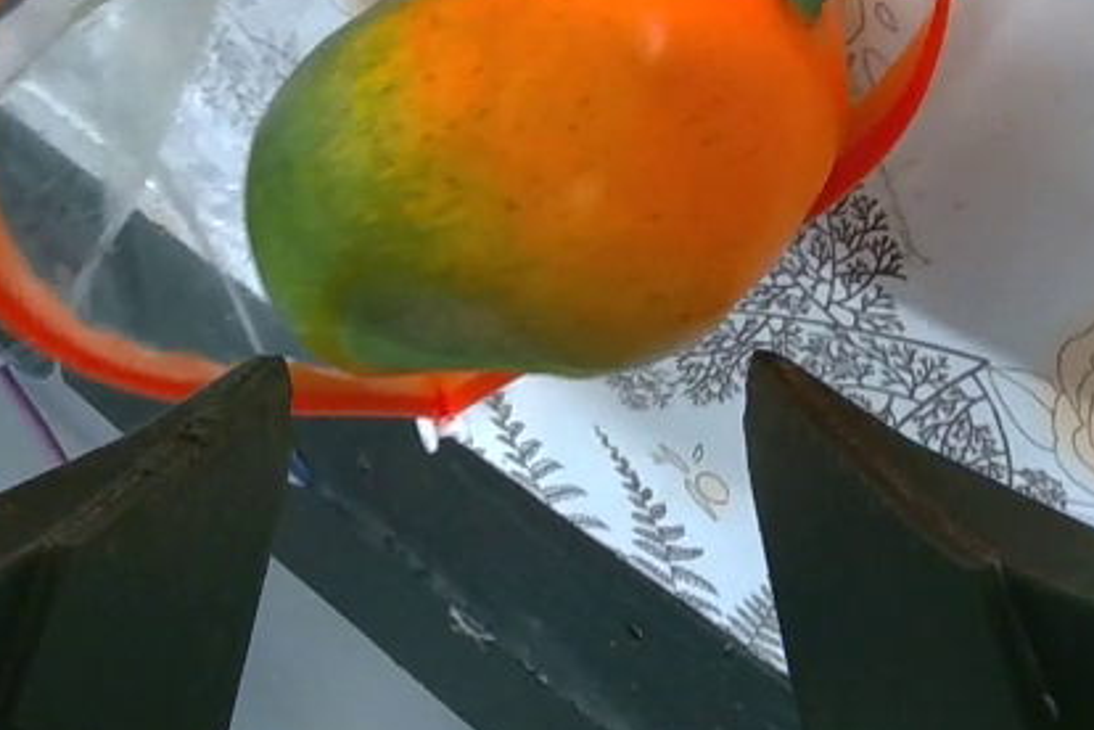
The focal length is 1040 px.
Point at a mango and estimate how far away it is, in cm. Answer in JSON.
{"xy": [545, 157], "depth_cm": 12.2}
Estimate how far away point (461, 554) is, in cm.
28.3
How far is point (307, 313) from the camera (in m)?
0.153
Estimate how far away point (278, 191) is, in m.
0.145
